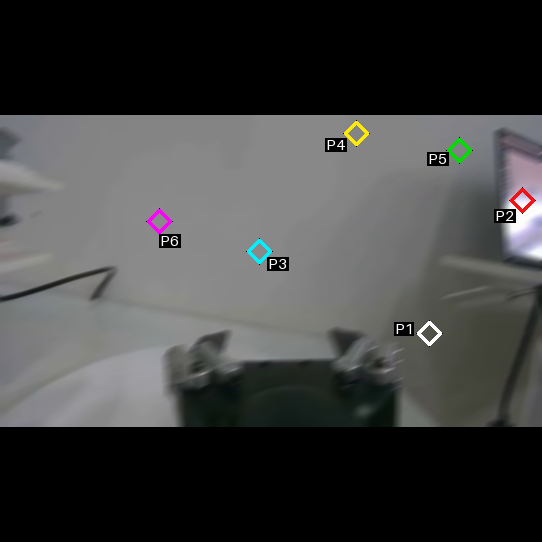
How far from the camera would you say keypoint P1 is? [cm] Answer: 66.6 cm
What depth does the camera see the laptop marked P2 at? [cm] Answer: 50.3 cm
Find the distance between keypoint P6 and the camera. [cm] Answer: 49.3 cm
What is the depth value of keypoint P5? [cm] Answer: 58.6 cm
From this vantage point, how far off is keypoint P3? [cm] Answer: 54.0 cm
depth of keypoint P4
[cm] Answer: 53.0 cm
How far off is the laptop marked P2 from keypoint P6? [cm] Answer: 65.6 cm
